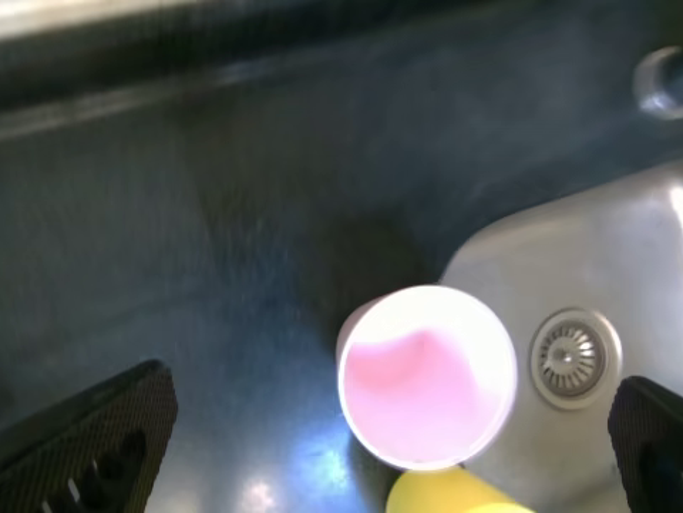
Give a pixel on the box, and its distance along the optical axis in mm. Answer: I'd need a view that shows the box, and this one doesn't.
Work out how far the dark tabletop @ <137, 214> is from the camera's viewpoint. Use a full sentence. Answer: The distance from the camera to the dark tabletop @ <137, 214> is 243 mm.
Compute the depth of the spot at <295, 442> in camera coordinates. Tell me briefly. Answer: The depth of the spot at <295, 442> is 254 mm.
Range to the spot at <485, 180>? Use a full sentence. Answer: The photo places the spot at <485, 180> at a depth of 285 mm.
